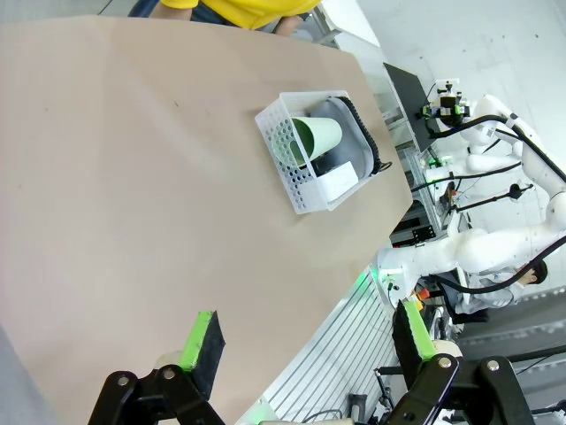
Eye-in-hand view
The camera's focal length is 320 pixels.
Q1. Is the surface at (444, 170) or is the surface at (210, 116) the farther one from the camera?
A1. the surface at (444, 170)

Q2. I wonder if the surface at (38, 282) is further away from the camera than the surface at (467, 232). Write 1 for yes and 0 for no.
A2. 0

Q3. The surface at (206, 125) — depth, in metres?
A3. 0.467 m

